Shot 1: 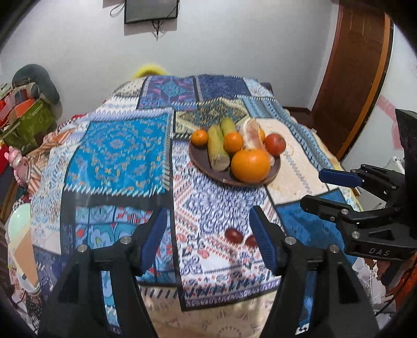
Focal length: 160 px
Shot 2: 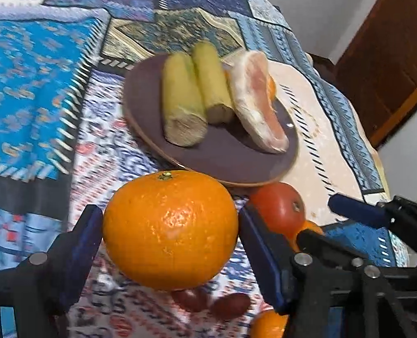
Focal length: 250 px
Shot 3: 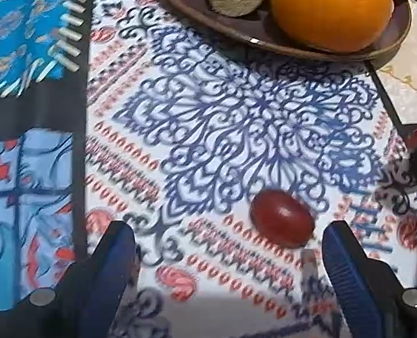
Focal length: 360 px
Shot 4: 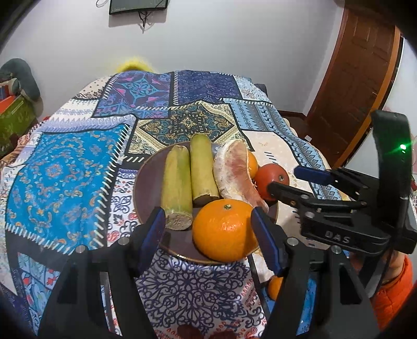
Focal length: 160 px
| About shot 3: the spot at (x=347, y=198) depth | 6.3 in. |
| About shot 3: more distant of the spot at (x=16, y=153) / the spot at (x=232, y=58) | The spot at (x=232, y=58). |
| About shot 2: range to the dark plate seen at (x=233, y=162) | 9.2 in. |
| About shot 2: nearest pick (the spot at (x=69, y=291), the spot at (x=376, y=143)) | The spot at (x=69, y=291). |
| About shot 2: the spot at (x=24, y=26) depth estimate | 9.4 in. |
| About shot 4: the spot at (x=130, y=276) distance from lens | 2.0 in. |
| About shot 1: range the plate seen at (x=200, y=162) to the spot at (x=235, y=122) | 8.1 in. |
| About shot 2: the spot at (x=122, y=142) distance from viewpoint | 8.0 in. |
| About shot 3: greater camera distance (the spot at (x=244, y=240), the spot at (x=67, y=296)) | The spot at (x=244, y=240). |
